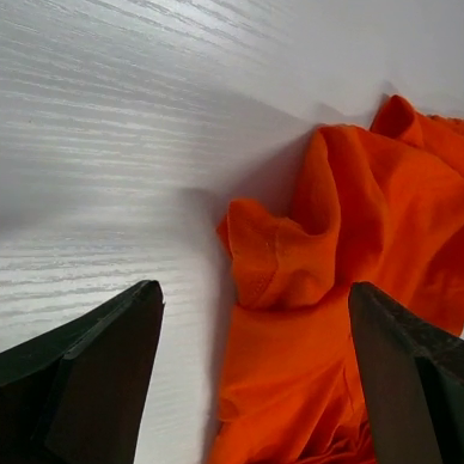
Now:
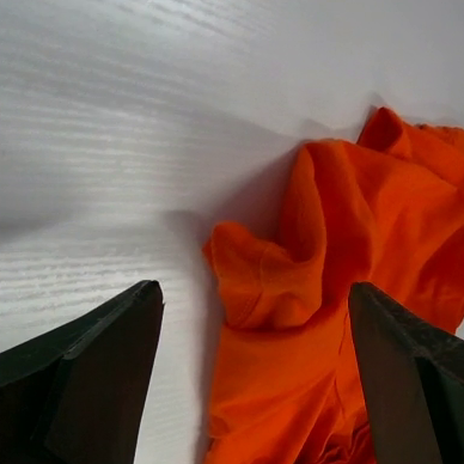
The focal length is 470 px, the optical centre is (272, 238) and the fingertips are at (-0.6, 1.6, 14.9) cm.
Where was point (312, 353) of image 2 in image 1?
[323, 335]
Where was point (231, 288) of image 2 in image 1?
[245, 266]
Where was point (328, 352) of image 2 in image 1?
[339, 334]
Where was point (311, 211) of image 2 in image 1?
[325, 190]
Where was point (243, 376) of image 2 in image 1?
[255, 357]
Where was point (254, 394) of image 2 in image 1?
[264, 376]
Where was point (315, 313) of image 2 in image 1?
[327, 292]
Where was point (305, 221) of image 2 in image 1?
[319, 200]
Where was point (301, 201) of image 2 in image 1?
[316, 181]
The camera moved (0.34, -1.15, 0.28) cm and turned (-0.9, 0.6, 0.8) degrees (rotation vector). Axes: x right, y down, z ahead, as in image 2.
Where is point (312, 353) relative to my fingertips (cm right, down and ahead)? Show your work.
In image 1: (323, 335)
Lens distortion: small
With the camera's turn undone = (323, 335) rotated by (0.9, -0.6, -0.8) degrees = (319, 327)
Shift in y = 327 - 353 = -26 px
Pixels from centre = 327 - 238 = 89 px
Depth = (focal length * move down - pixels from centre * move ahead) / shift = (470 * (-1.15) - 89 * 0.28) / (-26) = (-540.5 - 24.92) / (-26) = -565.42 / (-26) = 21.7 cm
Right of the camera = (x - centre x) * depth / focal length = (312 - 272) * 21.7 / 470 = 1.8 cm
Down from the camera = (y - centre y) * depth / focal length = (353 - 238) * 21.7 / 470 = 5.3 cm
Offset = (right, down, depth) - fingertips = (1.8, 5.3, 21.7) - (-0.6, 1.6, 14.9) = (2.4, 3.7, 6.8) cm
Would the fingertips close on that exact spot? no
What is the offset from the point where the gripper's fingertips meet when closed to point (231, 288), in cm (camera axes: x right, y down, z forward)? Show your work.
In image 1: (245, 266)
Lens distortion: small
With the camera's turn undone = (245, 266) rotated by (0.9, -0.6, -0.8) degrees = (240, 259)
Shift in y = 259 - 288 = -29 px
Pixels from centre = 259 - 238 = 21 px
Depth = (focal length * move down - pixels from centre * move ahead) / shift = (470 * (-1.15) - 21 * 0.28) / (-29) = (-540.5 - 5.88) / (-29) = -546.38 / (-29) = 18.8 cm
Right of the camera = (x - centre x) * depth / focal length = (231 - 272) * 18.8 / 470 = -1.6 cm
Down from the camera = (y - centre y) * depth / focal length = (288 - 238) * 18.8 / 470 = 2.0 cm
Offset = (right, down, depth) - fingertips = (-1.6, 2.0, 18.8) - (-0.6, 1.6, 14.9) = (-1.0, 0.4, 3.9) cm
Would the fingertips close on that exact spot? no
